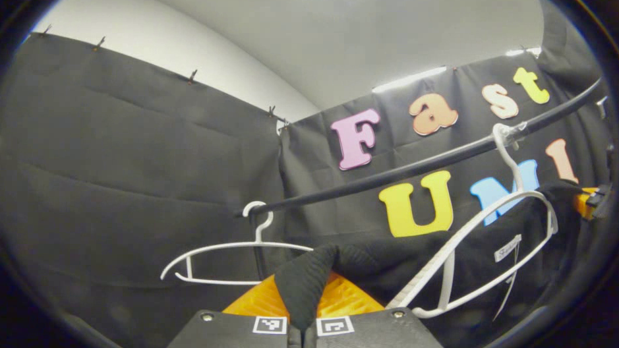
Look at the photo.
Less than 0.1 m from the camera: is that where the black rail at 407,171 is?
nope
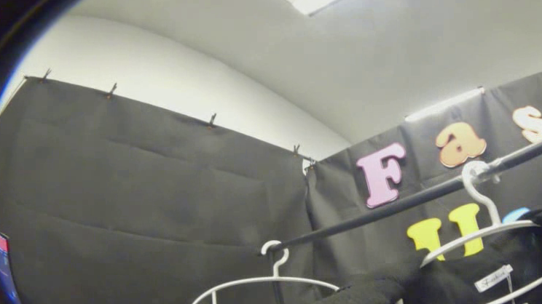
Less than 4.5 m from the camera: is that where the spot at 435,70 is?
yep
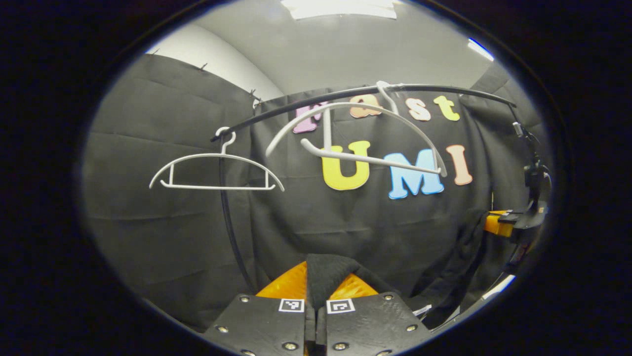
Less than 0.2 m from the camera: is that where the black rail at 354,93 is?
nope
